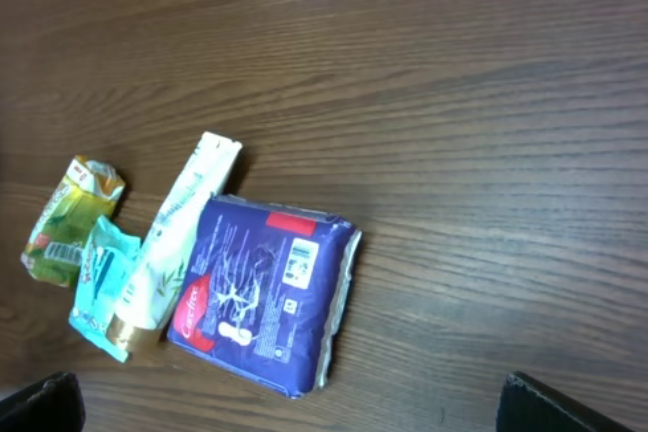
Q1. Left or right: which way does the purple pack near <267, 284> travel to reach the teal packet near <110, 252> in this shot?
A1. left

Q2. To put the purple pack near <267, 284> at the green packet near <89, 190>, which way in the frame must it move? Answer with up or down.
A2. up

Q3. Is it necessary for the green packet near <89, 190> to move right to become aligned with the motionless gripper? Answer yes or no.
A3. yes

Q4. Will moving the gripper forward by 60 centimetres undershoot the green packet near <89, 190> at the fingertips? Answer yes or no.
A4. no

